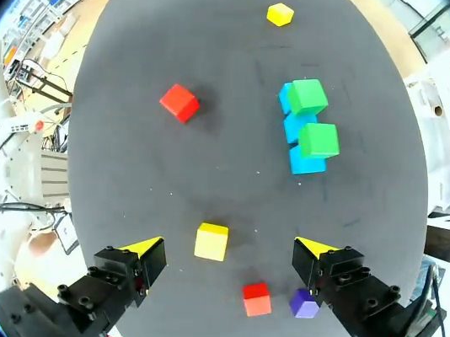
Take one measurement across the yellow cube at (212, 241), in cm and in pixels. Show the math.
Real size ~ 2.9 cm
Edges: (196, 238), (225, 244)
Apparent size = sqrt((225 - 196)**2 + (244 - 238)**2) = 30 px
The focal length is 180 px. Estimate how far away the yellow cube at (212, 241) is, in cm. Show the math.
Depth = focal length * real size / apparent size = 180 * 2.9 / 30 = 17.4 cm
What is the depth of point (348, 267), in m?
0.063
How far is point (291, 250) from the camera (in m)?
0.200
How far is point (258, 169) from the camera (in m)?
0.202
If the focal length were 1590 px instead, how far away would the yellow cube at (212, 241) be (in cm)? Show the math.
Depth = focal length * real size / apparent size = 1590 * 2.9 / 30 = 153.7 cm
